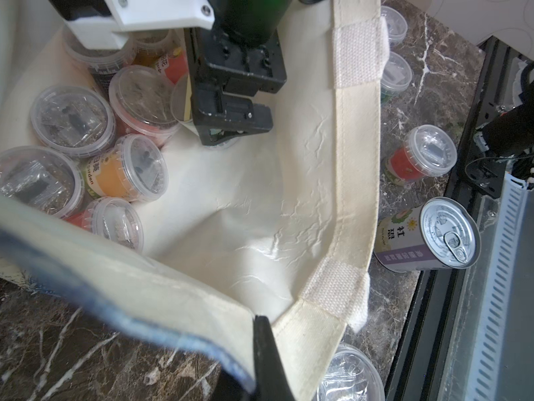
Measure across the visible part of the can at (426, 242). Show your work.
Real span: about 7.1 cm
Endpoints: (425, 203), (428, 270)
Span in the image = sqrt((428 - 425)^2 + (270 - 203)^2) = 67 px
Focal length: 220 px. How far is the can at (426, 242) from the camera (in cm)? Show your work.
Distance from the camera = focal length * real span / span in the image = 220 * 7.1 / 67 = 23.3 cm
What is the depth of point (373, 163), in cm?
15.9
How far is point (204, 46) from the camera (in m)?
0.139
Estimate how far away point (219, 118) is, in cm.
15.9
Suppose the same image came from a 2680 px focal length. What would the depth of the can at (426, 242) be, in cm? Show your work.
Distance from the camera = focal length * real span / span in the image = 2680 * 7.1 / 67 = 284.0 cm
